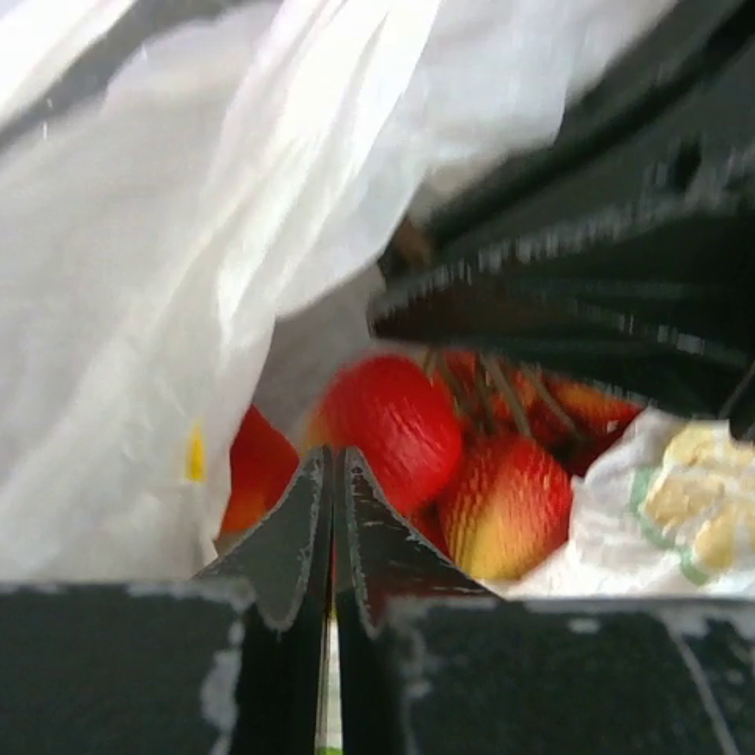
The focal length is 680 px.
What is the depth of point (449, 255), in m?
0.14
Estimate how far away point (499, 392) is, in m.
0.19
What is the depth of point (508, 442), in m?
0.17
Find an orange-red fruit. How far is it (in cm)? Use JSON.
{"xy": [507, 502], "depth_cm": 16.7}
